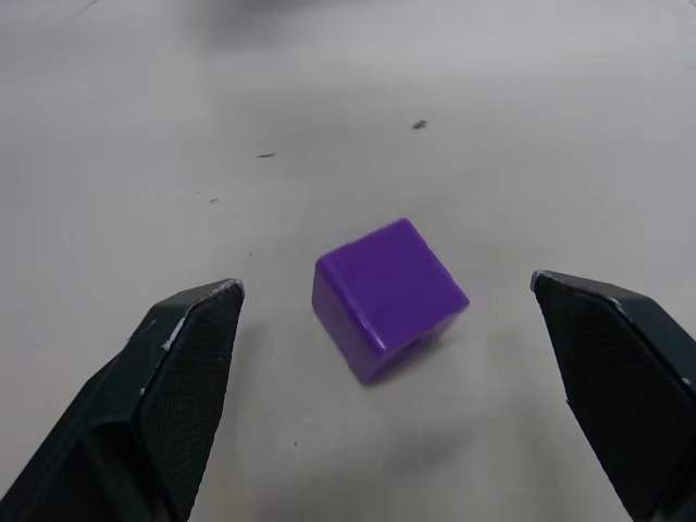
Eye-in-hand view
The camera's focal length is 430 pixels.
Input: Need to know how much deeper the purple block near (385, 296) is than the surface at (163, 319). Measure in centimeters. Answer in JSON.
Output: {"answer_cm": 4}
Input: Say the depth of the surface at (281, 357). Measure in centimeters. Answer in JSON.
Output: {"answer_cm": 12}
Input: How far is the surface at (147, 402) from me, looking through this camera (centimeters)? Answer in JSON.
Output: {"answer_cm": 6}
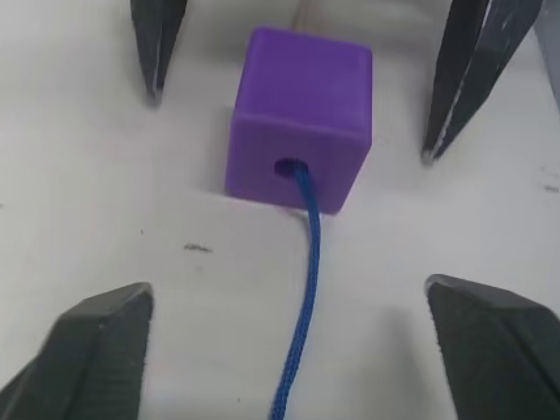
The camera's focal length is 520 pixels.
Input: Need to know how much deeper the surface at (554, 221) is than the surface at (345, 386). Measure in centimeters. Answer in JSON.
Output: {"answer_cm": 3}
Input: Say the depth of the surface at (76, 121). Measure in centimeters. Answer in JSON.
Output: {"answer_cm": 13}
Input: How far is the surface at (501, 41) from me, looking through this camera (centimeters)? Answer in JSON.
Output: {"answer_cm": 12}
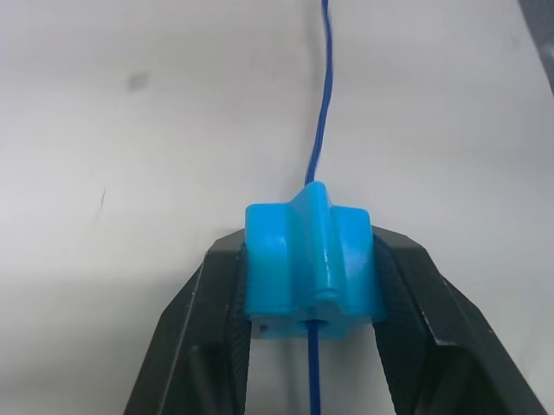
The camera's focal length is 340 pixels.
Input: Need to know how much deeper the surface at (332, 72) is than the surface at (538, 328). Measure in centimeters. Answer in JSON.
Output: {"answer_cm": 3}
Input: Say the depth of the cyan block near (312, 271). Measure in centimeters. Answer in JSON.
Output: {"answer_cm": 7}
Input: How far is the surface at (152, 86) from me, looking through this camera (centimeters)? Answer in JSON.
Output: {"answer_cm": 13}
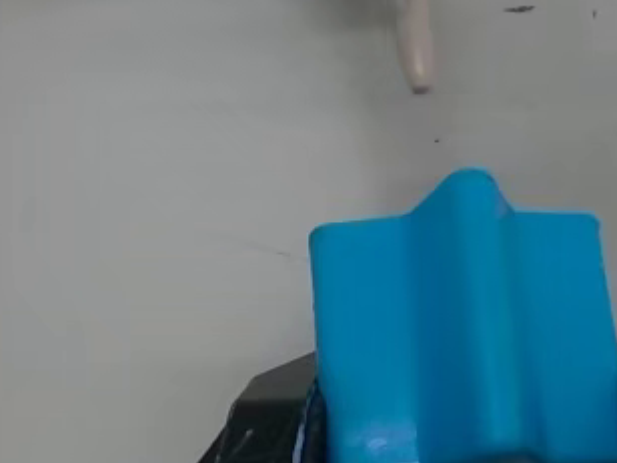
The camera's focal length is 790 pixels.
Input: Need to know how much deeper the surface at (135, 1) is than the surface at (31, 457). Measure in centimeters. Answer in JSON.
Output: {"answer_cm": 4}
Input: Say the depth of the surface at (447, 113). Measure in centimeters. Answer in JSON.
Output: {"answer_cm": 12}
Input: How far is the cyan block near (467, 355) from me, looking through this camera (centimeters)? Answer in JSON.
Output: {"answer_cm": 7}
